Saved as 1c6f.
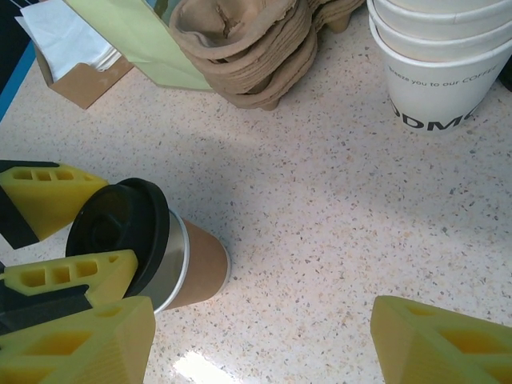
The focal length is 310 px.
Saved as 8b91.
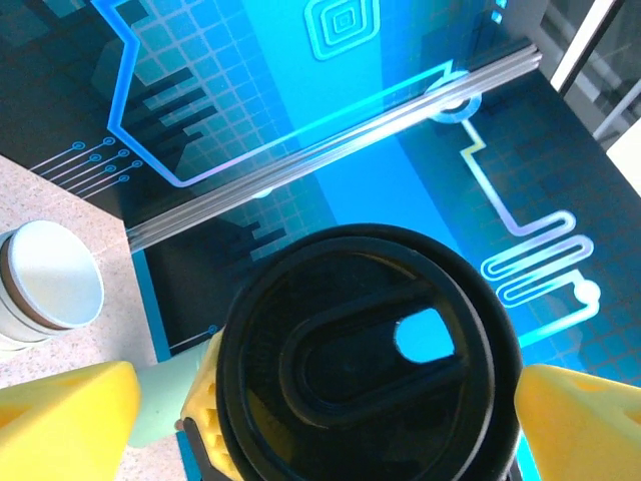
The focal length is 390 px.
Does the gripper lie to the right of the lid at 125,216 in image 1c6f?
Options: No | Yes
Yes
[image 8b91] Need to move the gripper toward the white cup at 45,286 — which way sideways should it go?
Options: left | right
left
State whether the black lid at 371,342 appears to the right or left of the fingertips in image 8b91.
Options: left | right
right
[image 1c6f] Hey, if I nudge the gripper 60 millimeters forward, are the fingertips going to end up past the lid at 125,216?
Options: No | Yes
No
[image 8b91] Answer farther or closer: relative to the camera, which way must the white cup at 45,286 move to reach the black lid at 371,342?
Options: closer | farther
closer
